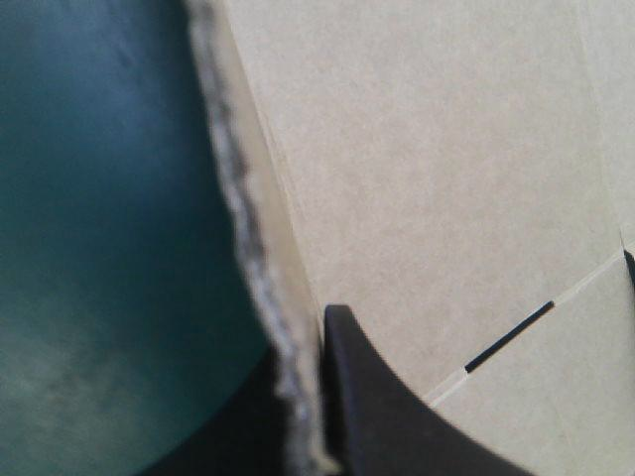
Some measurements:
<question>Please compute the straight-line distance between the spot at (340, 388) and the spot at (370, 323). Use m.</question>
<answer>Looks like 0.144 metres.</answer>
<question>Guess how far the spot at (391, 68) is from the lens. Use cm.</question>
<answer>21.6 centimetres or so.</answer>
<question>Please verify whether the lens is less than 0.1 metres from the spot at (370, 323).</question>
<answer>no</answer>
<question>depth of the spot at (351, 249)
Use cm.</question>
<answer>21.7 centimetres from the camera.</answer>
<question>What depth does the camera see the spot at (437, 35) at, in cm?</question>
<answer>Roughly 22.1 centimetres.</answer>
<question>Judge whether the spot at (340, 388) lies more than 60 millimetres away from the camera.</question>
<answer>yes</answer>
